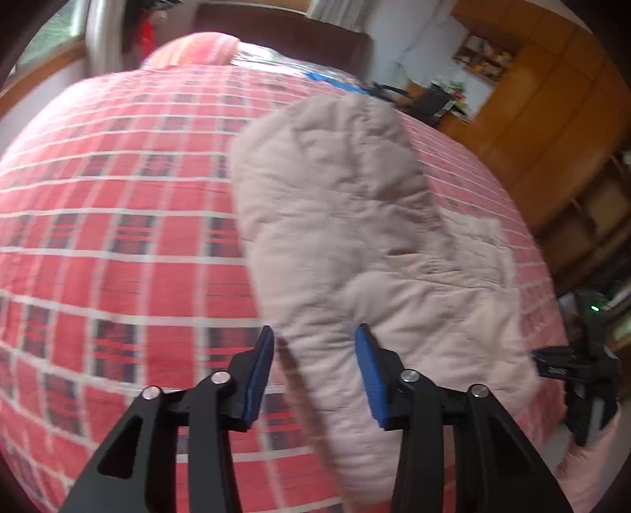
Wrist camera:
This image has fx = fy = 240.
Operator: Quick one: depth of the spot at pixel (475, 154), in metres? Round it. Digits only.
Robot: 1.47
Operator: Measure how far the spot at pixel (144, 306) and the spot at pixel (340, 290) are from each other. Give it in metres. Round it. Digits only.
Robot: 0.14
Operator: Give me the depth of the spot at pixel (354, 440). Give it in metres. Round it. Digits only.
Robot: 0.11
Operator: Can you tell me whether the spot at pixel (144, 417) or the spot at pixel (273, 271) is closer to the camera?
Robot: spot at pixel (144, 417)
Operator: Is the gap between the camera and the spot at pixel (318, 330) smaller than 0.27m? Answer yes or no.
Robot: Yes
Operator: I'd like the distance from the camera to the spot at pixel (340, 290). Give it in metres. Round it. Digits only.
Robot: 0.15
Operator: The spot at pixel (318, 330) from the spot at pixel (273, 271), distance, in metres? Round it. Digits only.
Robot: 0.05
